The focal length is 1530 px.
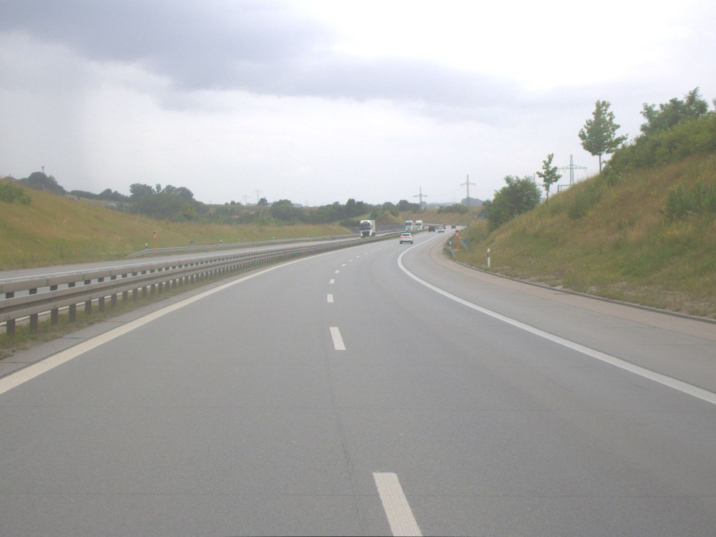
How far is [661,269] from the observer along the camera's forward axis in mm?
48105

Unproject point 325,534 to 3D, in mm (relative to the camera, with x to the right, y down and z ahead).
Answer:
(-171, 1388, 8061)

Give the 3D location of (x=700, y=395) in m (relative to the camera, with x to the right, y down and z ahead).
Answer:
(3.53, 1.30, 15.86)

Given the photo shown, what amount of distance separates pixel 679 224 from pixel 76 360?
39.8 meters

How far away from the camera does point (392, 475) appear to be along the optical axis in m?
10.0

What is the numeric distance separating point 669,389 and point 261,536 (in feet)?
30.9

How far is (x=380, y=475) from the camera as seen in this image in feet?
33.0

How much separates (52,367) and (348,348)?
5036 mm

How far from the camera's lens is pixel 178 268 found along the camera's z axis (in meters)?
43.7

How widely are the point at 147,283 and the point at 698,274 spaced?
15.8m

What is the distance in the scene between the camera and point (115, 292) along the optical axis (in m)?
31.2

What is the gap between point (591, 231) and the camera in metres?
78.5

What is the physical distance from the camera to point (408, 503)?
8.99 meters

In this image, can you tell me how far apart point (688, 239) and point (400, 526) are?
44.2m

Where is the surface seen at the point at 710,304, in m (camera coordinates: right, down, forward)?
(8.04, 0.83, 35.06)

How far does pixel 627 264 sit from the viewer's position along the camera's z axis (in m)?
54.0

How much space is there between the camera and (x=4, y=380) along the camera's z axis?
16.2 meters

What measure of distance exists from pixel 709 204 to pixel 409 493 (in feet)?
156

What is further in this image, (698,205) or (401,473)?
(698,205)
